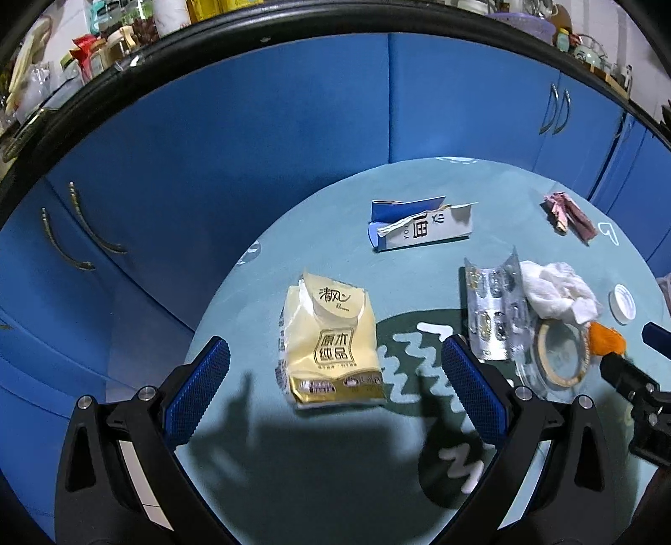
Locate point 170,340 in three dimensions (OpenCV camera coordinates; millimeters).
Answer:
(-308, 132, 404)

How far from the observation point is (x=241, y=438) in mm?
127

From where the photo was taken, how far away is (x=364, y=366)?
0.136m

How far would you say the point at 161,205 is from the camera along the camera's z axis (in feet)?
0.720

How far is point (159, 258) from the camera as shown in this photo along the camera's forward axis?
267 millimetres

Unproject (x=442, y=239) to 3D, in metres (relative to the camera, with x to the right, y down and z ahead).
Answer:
(0.090, -0.025, 0.201)

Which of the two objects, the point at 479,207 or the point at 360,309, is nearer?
the point at 360,309

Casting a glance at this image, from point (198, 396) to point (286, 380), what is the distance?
0.146 ft

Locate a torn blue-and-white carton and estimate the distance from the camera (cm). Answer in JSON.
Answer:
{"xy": [420, 229], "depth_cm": 18.9}

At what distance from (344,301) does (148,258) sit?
0.864 ft

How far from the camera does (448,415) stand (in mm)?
124

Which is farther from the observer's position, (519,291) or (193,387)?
(519,291)

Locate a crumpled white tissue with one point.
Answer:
(558, 294)

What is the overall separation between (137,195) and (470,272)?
1.003 feet

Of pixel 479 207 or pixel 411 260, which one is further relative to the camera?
pixel 479 207

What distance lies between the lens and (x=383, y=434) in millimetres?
123

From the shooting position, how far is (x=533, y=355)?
13.3cm

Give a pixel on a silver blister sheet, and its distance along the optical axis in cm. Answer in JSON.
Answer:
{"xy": [495, 310], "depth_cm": 15.3}

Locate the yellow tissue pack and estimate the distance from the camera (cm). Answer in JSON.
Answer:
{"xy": [331, 344], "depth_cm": 13.5}

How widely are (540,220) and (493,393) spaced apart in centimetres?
23.4

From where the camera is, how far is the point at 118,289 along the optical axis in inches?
10.54
